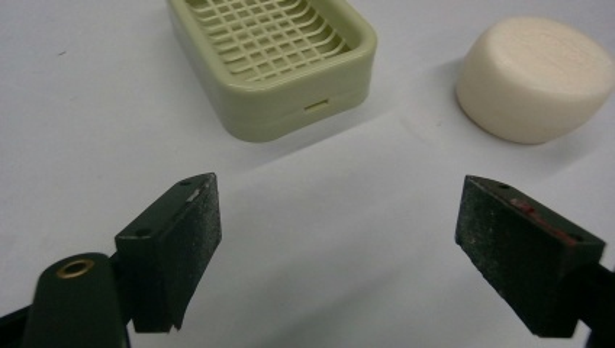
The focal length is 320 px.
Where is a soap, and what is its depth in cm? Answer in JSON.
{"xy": [538, 76], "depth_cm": 14.3}
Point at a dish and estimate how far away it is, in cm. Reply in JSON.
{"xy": [271, 61], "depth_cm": 16.6}
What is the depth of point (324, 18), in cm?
17.9
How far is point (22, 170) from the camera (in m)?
0.14
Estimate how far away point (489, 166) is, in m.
0.16
